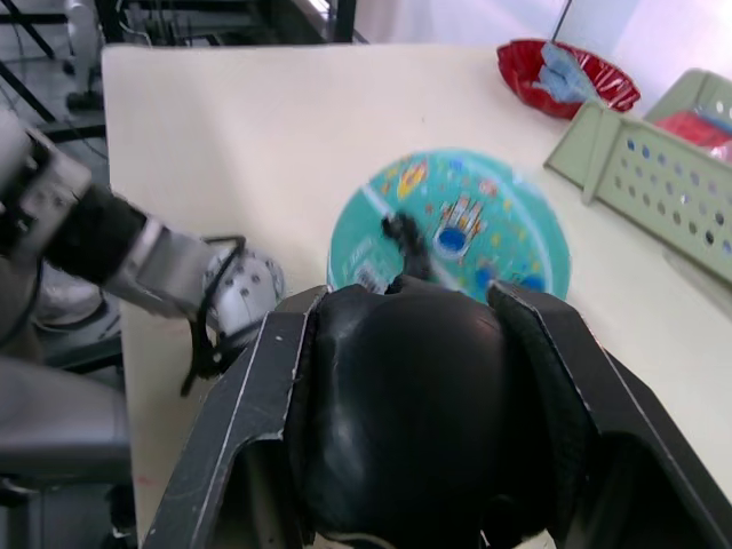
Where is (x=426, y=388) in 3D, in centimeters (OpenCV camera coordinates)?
(0.9, 1.8, 6.6)

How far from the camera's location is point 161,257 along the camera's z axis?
0.979 ft

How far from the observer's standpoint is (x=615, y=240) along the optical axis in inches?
20.05

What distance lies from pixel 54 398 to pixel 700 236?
2.231 ft

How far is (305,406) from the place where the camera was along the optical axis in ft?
0.221

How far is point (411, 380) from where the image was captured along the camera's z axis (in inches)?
2.64

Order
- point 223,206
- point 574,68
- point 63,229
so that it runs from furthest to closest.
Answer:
point 574,68 > point 223,206 > point 63,229

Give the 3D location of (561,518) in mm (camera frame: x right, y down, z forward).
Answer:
(28, 36, 63)

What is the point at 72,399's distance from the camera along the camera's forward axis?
444 mm

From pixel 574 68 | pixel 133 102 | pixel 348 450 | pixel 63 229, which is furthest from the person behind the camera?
pixel 574 68

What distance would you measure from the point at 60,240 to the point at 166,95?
39.5cm

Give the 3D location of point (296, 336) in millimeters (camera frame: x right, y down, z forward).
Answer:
(-11, 11, 72)

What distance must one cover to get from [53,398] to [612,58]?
1.010 metres

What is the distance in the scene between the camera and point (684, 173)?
1.512ft

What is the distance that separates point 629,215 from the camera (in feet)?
1.705

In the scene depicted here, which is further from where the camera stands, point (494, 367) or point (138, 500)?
point (138, 500)

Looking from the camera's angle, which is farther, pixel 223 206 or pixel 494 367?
pixel 223 206

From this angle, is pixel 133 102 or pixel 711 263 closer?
pixel 711 263

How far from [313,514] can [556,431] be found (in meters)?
0.037

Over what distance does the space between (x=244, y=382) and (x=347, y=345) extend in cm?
1.6

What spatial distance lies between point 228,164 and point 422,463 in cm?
49.9

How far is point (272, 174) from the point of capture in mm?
507

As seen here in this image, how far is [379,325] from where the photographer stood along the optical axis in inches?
2.84
